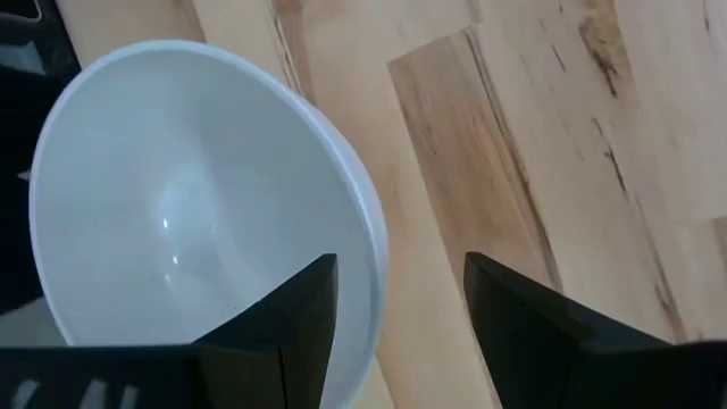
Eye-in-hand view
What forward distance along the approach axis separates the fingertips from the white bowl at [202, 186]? about 6.6 cm
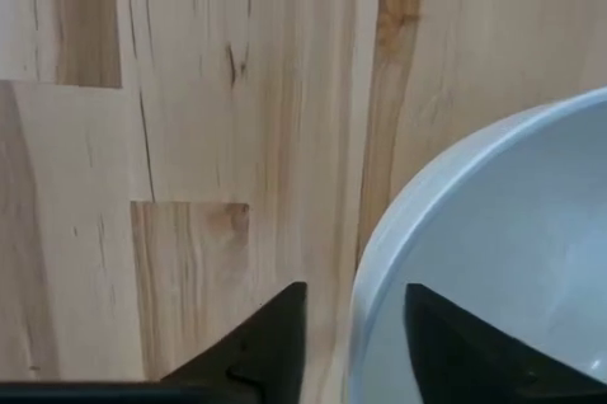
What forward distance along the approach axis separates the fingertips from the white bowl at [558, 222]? about 5.0 cm
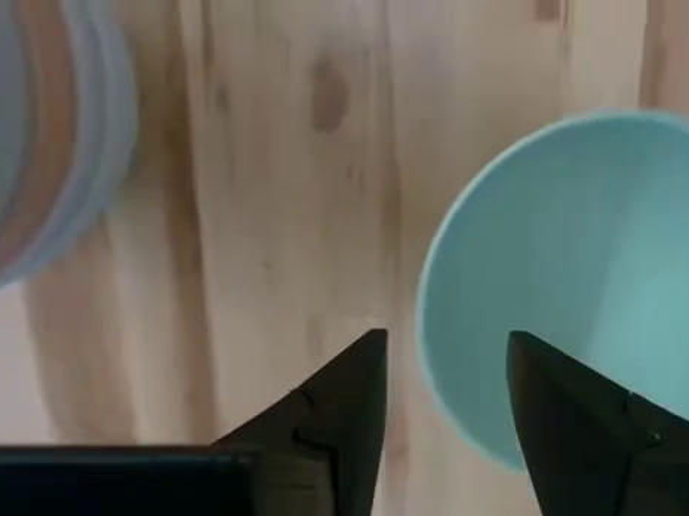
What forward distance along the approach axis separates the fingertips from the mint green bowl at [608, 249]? about 14.2 cm
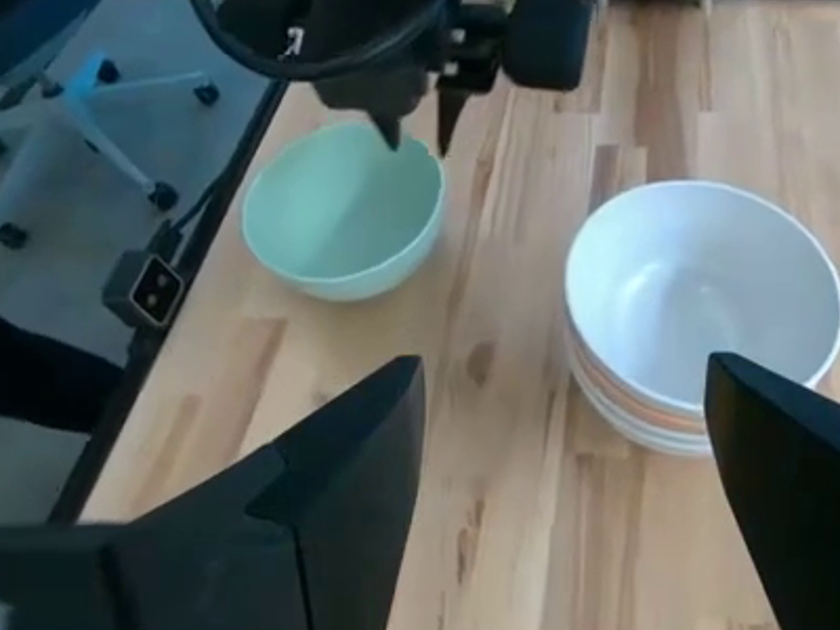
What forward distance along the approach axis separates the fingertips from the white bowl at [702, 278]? about 30.4 cm
